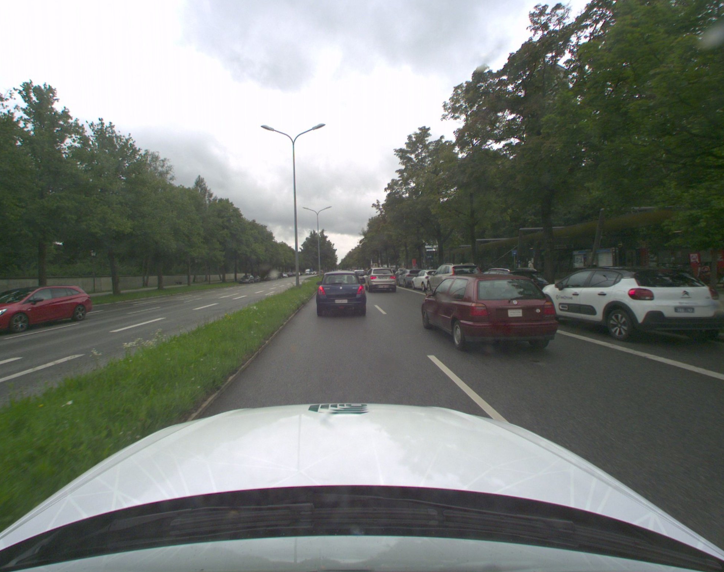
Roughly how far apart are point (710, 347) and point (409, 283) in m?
22.1

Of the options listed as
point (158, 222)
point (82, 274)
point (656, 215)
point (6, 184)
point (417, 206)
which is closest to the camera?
point (6, 184)

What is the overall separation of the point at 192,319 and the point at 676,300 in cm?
1255

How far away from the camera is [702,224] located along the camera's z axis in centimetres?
1440

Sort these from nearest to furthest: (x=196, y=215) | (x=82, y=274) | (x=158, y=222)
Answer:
(x=158, y=222)
(x=196, y=215)
(x=82, y=274)

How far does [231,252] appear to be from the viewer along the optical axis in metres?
68.0

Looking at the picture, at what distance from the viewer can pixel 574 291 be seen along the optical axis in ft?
29.8

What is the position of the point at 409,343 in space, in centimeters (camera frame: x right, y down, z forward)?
(92, 116, 748)

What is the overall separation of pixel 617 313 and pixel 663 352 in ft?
4.04

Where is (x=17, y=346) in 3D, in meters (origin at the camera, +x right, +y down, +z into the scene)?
(-8.55, 1.49, 8.25)

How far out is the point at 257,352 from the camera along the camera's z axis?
6337 mm

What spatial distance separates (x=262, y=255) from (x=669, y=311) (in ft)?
212

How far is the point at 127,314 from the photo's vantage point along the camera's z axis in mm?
15449

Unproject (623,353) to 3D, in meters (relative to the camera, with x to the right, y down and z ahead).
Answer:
(4.42, 1.12, 6.60)

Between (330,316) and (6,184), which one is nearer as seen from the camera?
(330,316)

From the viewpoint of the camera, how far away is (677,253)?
81.1 ft

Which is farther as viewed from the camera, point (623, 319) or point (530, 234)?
point (530, 234)

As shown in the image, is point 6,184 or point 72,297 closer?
point 72,297

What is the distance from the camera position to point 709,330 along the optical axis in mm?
7497

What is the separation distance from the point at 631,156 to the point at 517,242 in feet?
98.0

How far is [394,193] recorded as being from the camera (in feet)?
93.6

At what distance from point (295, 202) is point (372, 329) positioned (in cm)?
1461

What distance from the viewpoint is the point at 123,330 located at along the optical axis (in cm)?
1018
